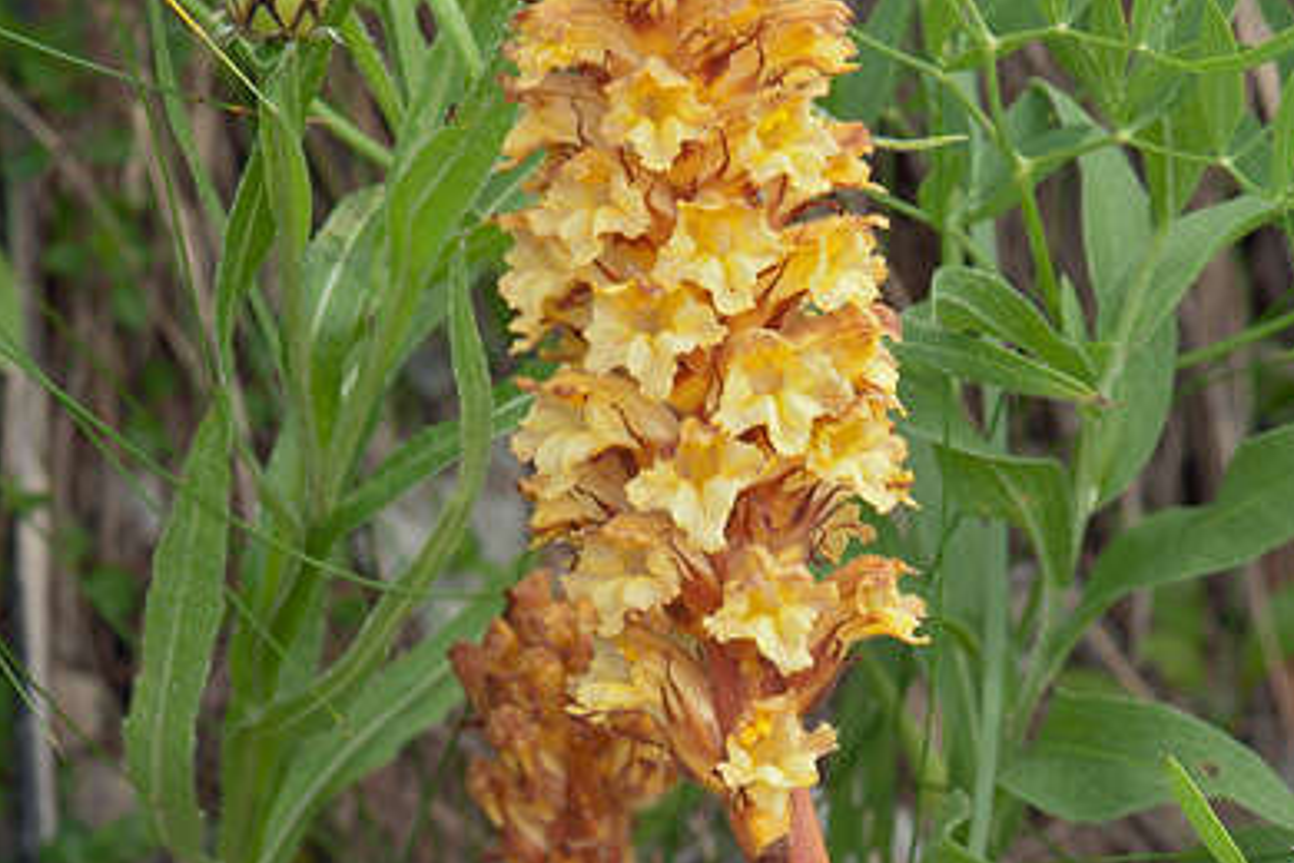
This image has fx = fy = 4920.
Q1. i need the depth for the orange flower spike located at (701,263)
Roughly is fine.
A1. I'd say 27 inches.

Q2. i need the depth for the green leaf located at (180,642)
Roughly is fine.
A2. Depth: 34 inches.

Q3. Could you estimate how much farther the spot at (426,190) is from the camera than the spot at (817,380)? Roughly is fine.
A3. I'd say 4 inches.

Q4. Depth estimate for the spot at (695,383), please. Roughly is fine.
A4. I'd say 28 inches.

